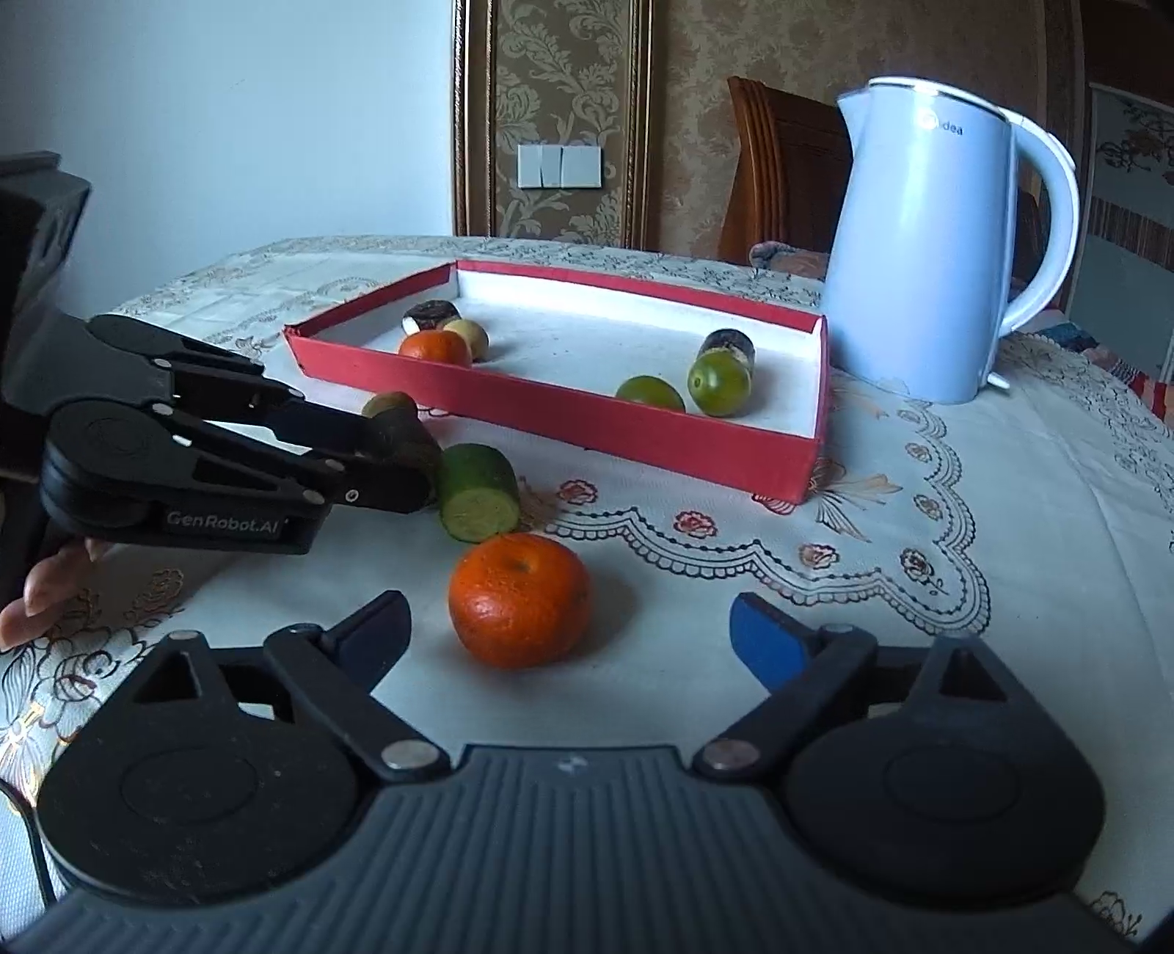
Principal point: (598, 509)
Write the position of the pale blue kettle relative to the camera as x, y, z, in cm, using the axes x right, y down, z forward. (24.4, -10.7, 31.8)
